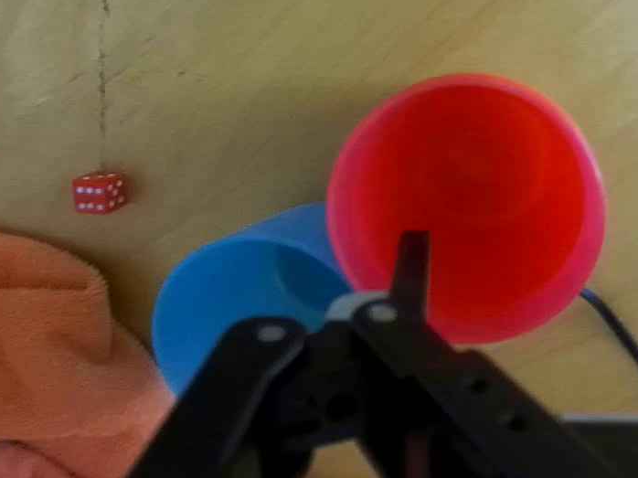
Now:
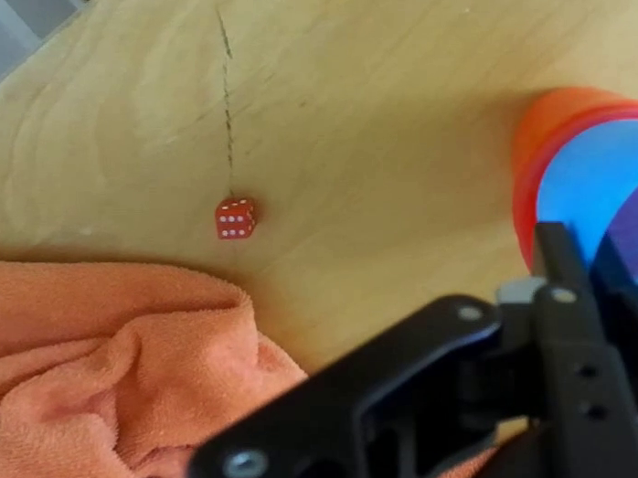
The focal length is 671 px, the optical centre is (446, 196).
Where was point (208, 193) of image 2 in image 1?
[79, 163]
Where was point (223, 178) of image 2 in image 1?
[94, 148]
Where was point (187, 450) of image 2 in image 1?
[17, 450]
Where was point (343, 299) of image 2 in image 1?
hidden
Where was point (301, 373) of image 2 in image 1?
[160, 380]
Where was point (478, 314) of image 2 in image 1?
on the gripper
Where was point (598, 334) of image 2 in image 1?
on the gripper
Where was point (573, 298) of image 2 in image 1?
on the gripper
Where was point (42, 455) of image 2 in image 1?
out of view
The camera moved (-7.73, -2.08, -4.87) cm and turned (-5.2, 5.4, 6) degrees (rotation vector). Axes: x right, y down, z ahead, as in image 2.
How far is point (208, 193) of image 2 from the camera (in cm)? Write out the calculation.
In image 1: (79, 163)
Lens distortion: small
Corrected for the turn = (79, 163) rotated by (5.2, -5.4, -6) degrees = (-15, 143)
Shift in x = -15 − 208 = -223 px
Pixels from centre = -15 − 446 = -461 px
Depth = (focal length × move right − pixels from centre × move ahead) / shift = (671 × (-7.73) − (-461) × (-4.87)) / (-223) = (-5186.83 − 2245.07) / (-223) = -7431.9 / (-223) = 33.3 cm
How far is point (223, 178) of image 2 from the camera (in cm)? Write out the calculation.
In image 1: (94, 148)
Lens distortion: small
Corrected for the turn = (94, 148) rotated by (5.2, -5.4, -6) degrees = (-1, 125)
Shift in x = -1 − 223 = -224 px
Pixels from centre = -1 − 446 = -447 px
Depth = (focal length × move right − pixels from centre × move ahead) / shift = (671 × (-7.73) − (-447) × (-4.87)) / (-224) = (-5186.83 − 2176.89) / (-224) = -7363.72 / (-224) = 32.9 cm
